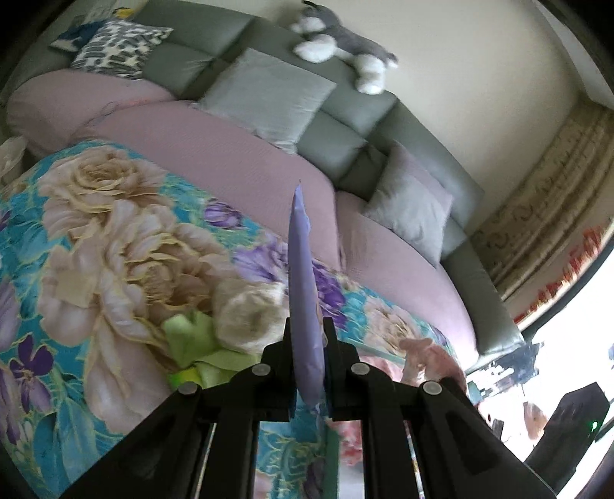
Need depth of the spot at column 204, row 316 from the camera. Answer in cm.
The camera is 22.3cm from the spot at column 204, row 316.
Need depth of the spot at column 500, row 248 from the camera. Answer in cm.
The camera is 123.3cm from the spot at column 500, row 248.
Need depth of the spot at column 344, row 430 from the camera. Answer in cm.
The camera is 20.7cm from the spot at column 344, row 430.
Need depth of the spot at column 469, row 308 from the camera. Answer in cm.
The camera is 90.1cm from the spot at column 469, row 308.
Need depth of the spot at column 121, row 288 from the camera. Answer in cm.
The camera is 19.2cm from the spot at column 121, row 288.
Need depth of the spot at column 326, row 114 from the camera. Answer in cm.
The camera is 84.0cm from the spot at column 326, row 114.
